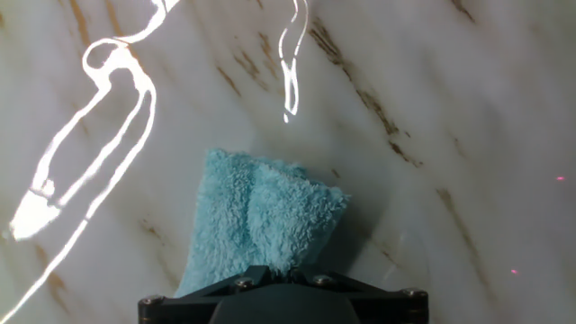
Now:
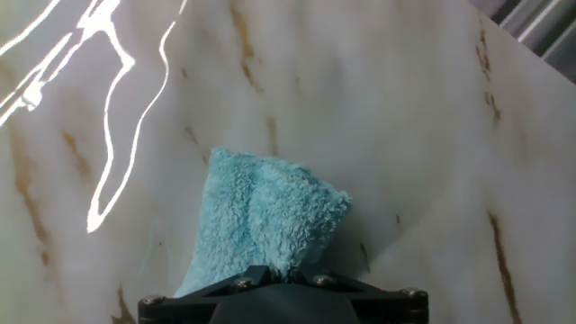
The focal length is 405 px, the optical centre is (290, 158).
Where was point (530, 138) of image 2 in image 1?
out of view
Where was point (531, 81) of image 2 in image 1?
out of view
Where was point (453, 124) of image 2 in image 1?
out of view
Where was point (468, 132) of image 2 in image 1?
out of view
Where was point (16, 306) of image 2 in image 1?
out of view
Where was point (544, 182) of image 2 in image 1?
out of view
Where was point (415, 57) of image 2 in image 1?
out of view
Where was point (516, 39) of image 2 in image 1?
out of view
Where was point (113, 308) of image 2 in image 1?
out of view
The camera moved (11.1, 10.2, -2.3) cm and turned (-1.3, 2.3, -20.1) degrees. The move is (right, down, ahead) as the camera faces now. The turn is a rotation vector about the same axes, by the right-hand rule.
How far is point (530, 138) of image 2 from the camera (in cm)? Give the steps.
In image 1: out of view, so can't triangulate
Depth by eye ≈ 30.3 cm
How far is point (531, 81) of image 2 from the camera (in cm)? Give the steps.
In image 1: out of view, so can't triangulate
Depth by eye ≈ 30.6 cm
